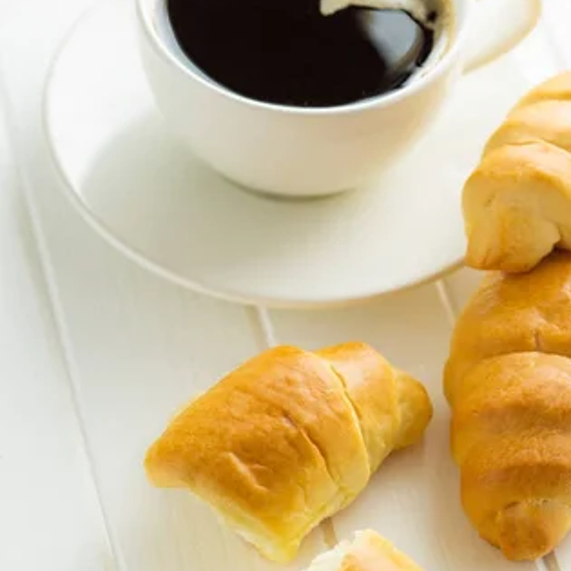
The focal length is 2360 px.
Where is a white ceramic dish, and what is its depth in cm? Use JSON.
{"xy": [236, 218], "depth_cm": 73.7}
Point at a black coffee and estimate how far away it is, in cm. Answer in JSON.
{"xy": [285, 17], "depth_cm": 72.6}
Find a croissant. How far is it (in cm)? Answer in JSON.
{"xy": [557, 392], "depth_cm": 66.9}
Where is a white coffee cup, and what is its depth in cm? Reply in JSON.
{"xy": [329, 129], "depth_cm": 70.5}
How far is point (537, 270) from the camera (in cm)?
70.6
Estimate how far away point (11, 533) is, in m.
0.67
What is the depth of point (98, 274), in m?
0.74
